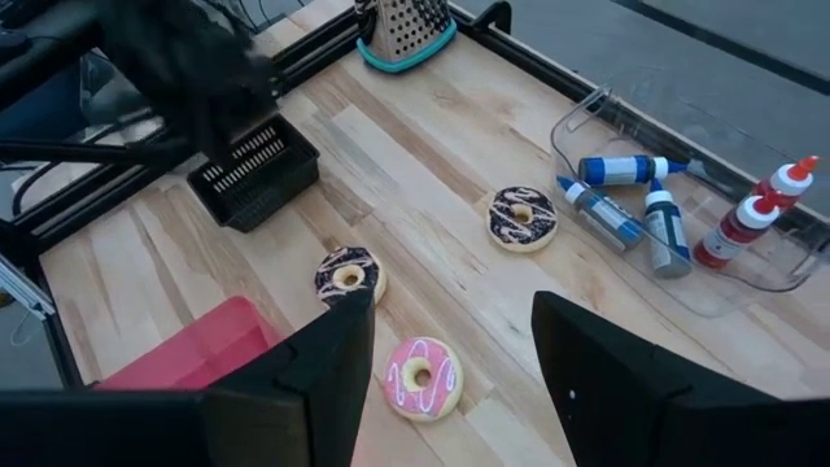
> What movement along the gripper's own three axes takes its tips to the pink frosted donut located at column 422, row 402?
The fingertips need to go 5 millimetres to the left, 240 millimetres down and 230 millimetres forward.
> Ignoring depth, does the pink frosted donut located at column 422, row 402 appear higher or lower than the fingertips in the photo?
The pink frosted donut located at column 422, row 402 is lower in the photo.
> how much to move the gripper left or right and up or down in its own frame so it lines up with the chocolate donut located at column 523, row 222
Aligning the claw with the chocolate donut located at column 523, row 222 in the gripper's frame takes 114 millimetres to the right and 102 millimetres down.
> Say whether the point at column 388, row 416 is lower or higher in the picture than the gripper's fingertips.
In the picture, the point at column 388, row 416 appears lower than the gripper's fingertips.
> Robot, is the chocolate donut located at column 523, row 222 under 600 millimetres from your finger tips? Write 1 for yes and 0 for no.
1
